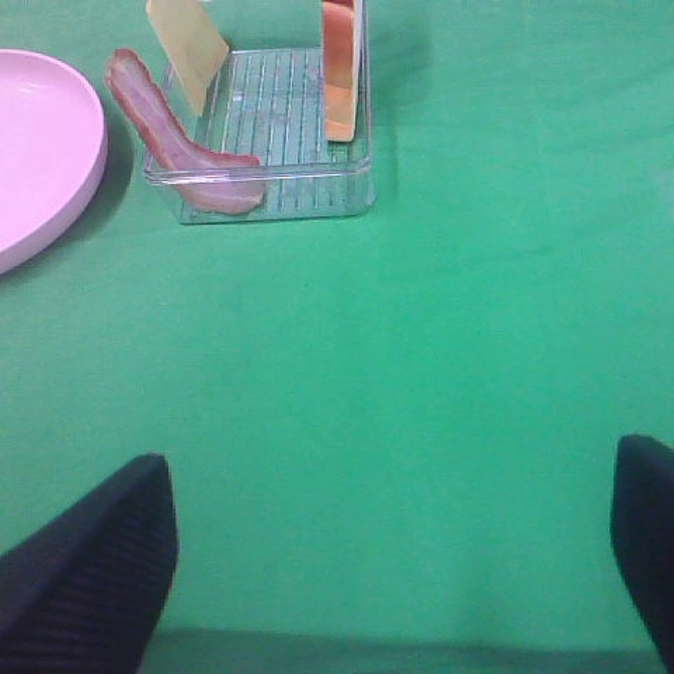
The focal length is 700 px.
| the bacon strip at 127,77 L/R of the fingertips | left |
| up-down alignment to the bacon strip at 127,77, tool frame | 5.3cm up |
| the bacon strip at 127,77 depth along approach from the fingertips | 30.4cm |
